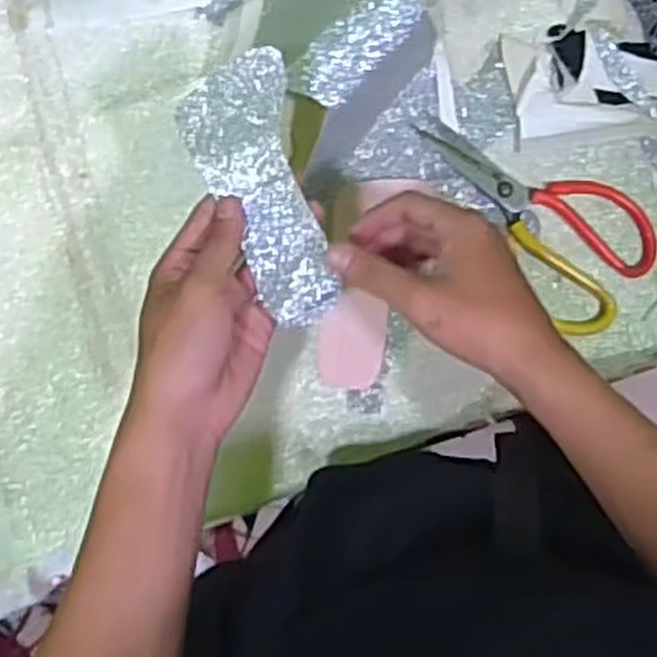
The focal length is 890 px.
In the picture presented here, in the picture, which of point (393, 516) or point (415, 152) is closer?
point (393, 516)

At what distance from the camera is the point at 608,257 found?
0.682 metres

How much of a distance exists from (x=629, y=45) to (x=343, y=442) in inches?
15.19

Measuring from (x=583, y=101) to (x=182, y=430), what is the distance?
0.412m

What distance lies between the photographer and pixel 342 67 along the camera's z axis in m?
0.596

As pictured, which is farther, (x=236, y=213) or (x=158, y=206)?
(x=158, y=206)

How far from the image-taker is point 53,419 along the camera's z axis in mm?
689

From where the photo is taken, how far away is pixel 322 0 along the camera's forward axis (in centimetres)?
61.4

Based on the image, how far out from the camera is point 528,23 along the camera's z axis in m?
0.675

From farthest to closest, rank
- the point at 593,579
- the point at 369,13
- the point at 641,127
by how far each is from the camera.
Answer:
the point at 641,127, the point at 369,13, the point at 593,579

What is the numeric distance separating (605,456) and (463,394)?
9.41 inches

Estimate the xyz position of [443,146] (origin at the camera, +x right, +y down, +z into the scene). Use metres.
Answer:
(0.090, -0.143, 0.674)

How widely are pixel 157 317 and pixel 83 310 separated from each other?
21.7 centimetres

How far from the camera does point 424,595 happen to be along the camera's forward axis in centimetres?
45.8

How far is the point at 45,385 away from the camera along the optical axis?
2.255 ft

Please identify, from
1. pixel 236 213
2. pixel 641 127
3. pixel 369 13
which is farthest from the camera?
pixel 641 127

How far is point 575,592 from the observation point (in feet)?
1.431

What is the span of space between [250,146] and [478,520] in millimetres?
246

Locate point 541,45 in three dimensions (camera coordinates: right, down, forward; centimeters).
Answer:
(17.2, -22.7, 67.6)

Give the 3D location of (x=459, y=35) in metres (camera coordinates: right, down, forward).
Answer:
(0.105, -0.235, 0.676)

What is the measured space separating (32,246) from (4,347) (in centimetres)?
7.6

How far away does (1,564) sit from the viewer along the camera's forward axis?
2.275 ft

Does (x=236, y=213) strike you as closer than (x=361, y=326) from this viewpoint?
Yes
